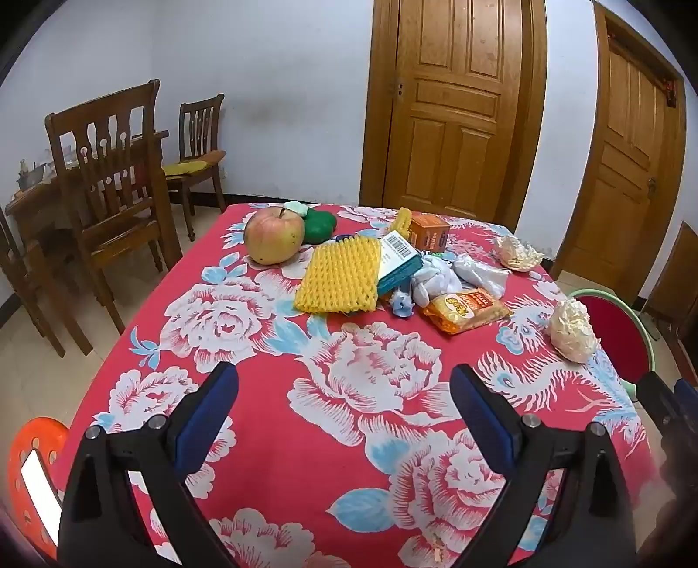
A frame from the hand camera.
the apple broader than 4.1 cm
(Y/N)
Y
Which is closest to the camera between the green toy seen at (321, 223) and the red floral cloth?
the red floral cloth
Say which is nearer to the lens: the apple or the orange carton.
the apple
